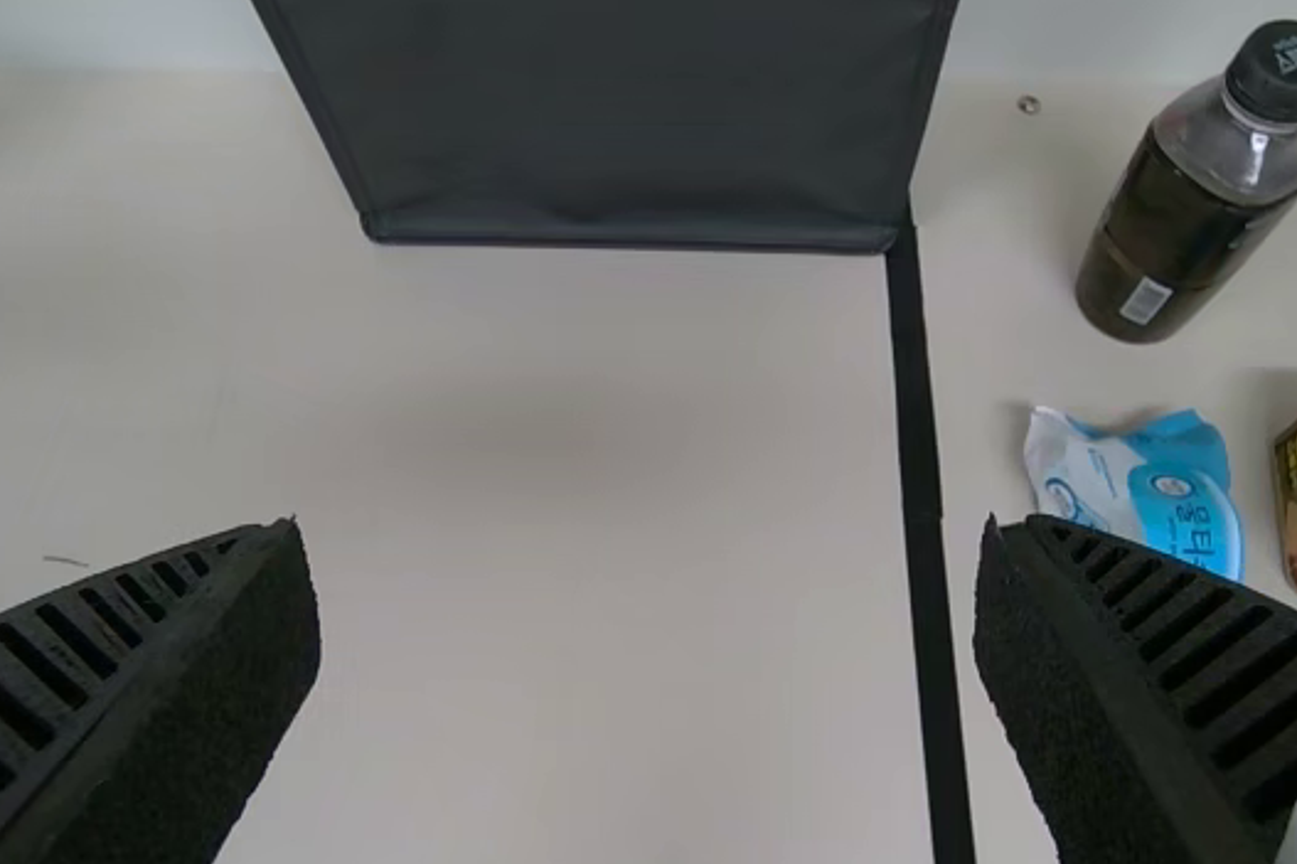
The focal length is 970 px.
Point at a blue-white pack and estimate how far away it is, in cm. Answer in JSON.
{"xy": [1153, 483], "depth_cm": 41.5}
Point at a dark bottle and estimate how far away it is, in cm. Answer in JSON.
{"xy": [1231, 153], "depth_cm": 40.1}
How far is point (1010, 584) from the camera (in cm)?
10.3
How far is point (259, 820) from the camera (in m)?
0.407
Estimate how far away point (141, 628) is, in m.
0.089
